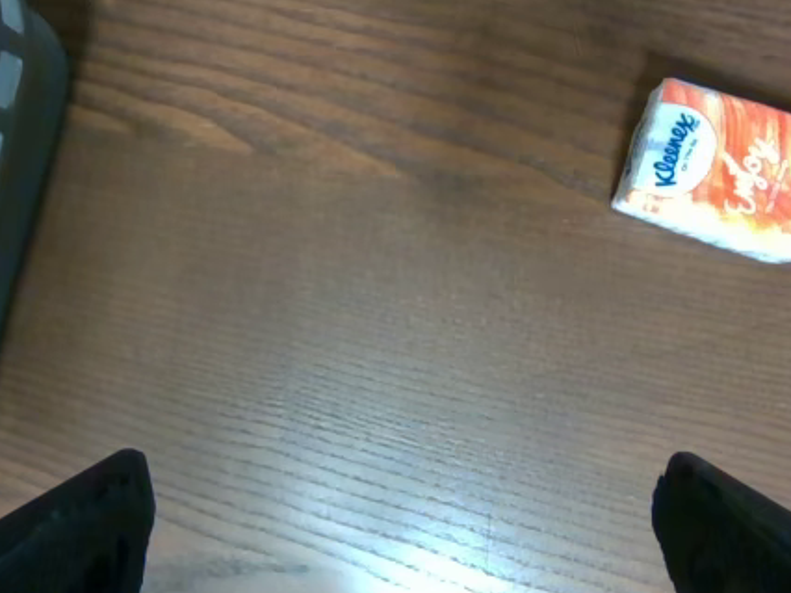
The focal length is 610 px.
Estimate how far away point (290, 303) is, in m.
0.279
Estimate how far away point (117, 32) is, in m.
0.287
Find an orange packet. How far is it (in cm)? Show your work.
Location: (736, 166)
Edges: (710, 241), (754, 103)
Apparent size = sqrt((754 - 710)**2 + (241 - 103)**2) = 145 px
Real size ~ 5.5 cm
Depth = focal length * real size / apparent size = 610 * 5.5 / 145 = 23.1 cm
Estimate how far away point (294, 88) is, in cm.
27.8
